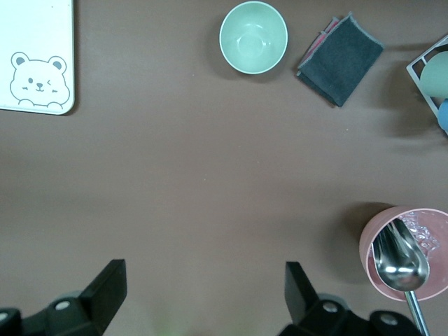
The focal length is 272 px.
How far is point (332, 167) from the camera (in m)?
0.565
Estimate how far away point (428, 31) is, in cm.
51.6
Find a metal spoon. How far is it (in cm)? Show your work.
Location: (399, 264)
Opposite edges: (392, 288), (428, 268)
Size in the image = sqrt((428 - 392)^2 + (288 - 268)^2) = 41 px
Actual size ≈ 7.8 cm
Depth = focal length * actual size / size in the image = 272 * 7.8 / 41 = 51.7 cm
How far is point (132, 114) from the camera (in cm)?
54.2
